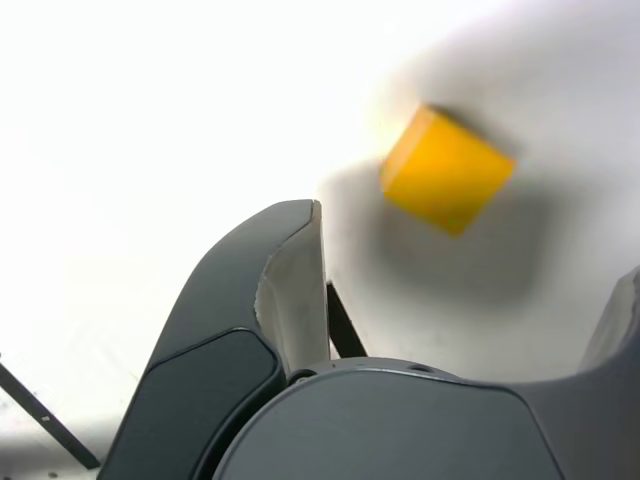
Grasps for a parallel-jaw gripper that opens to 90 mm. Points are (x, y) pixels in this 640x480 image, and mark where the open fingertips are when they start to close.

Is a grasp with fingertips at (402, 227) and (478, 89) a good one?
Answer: Yes

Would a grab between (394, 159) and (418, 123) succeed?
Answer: No

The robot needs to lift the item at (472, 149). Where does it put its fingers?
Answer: [[356, 175], [517, 149]]

